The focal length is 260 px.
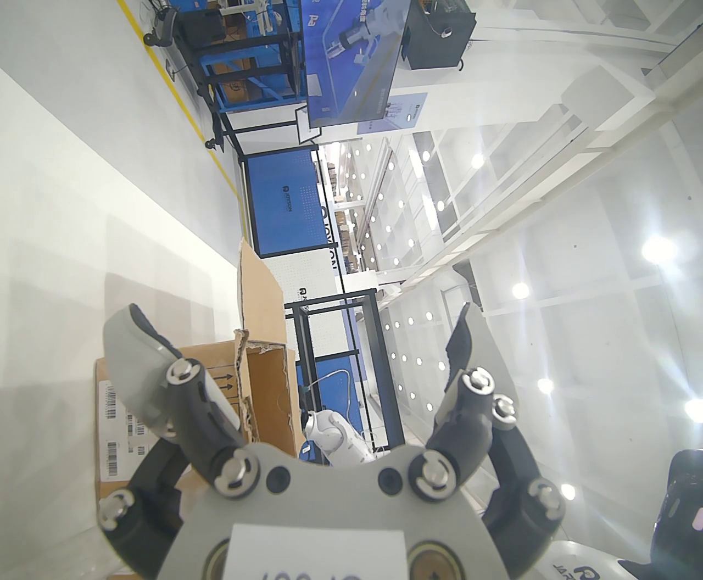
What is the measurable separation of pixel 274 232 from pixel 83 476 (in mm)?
3555

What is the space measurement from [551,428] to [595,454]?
70.4cm

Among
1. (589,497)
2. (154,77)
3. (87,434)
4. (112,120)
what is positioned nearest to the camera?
(87,434)

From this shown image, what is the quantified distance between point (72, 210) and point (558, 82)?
5360mm

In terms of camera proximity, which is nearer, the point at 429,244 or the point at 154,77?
the point at 154,77

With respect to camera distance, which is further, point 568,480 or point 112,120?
point 568,480

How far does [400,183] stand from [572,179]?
3.32 meters

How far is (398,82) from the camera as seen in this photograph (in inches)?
122.66

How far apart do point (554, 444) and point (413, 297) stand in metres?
3.83

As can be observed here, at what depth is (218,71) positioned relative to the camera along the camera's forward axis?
2.44 meters

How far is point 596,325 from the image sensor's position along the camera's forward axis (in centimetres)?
410.4

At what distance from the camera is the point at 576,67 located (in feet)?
10.23

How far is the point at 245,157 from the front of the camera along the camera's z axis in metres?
3.72

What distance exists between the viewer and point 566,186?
191.04 inches

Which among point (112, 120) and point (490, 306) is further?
point (490, 306)

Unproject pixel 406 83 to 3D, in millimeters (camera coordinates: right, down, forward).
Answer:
(867, -2609, 3121)

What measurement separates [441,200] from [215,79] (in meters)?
4.50

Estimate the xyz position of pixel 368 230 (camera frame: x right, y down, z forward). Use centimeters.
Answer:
(72.4, -143.0, 587.9)

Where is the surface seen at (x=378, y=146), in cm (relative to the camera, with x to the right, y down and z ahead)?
(79.7, -279.8, 488.3)

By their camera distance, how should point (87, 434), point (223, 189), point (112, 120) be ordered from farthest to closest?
point (223, 189), point (112, 120), point (87, 434)

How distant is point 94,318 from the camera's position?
0.904 ft

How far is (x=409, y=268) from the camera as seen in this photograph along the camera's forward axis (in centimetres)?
588.5

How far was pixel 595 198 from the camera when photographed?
4440 millimetres
